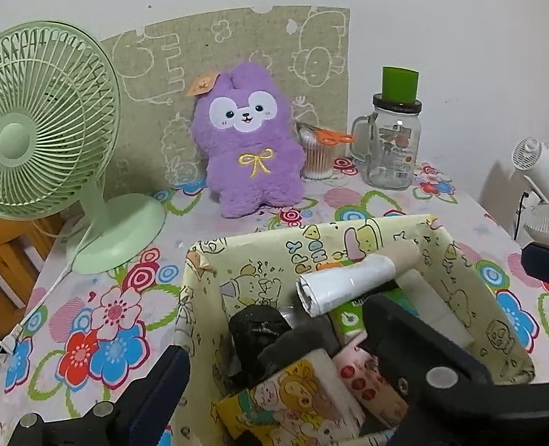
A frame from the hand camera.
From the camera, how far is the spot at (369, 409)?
146 millimeters
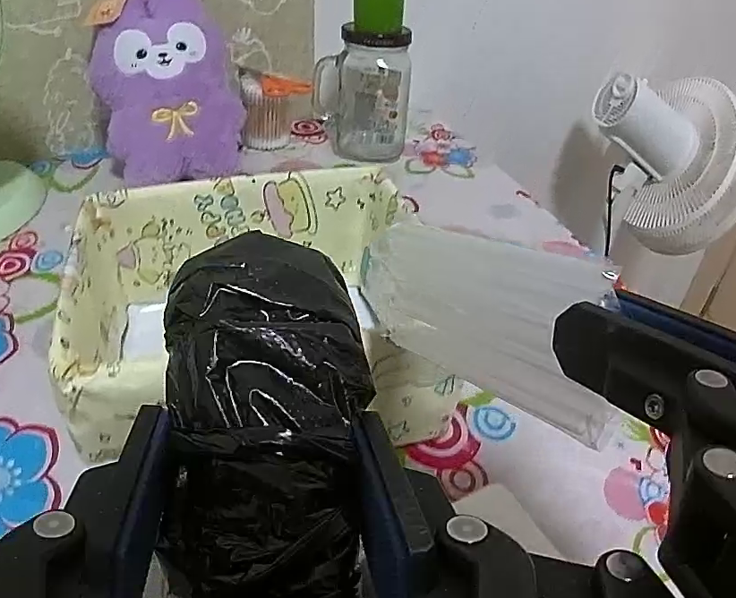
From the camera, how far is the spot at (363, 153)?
572 millimeters
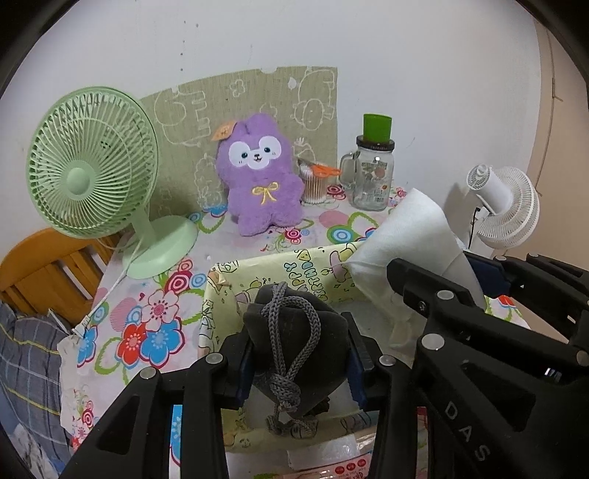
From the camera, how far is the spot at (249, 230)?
382 millimeters
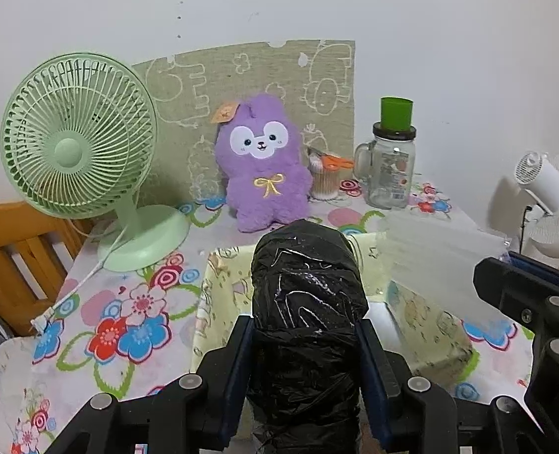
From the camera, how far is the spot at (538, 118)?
580 millimeters
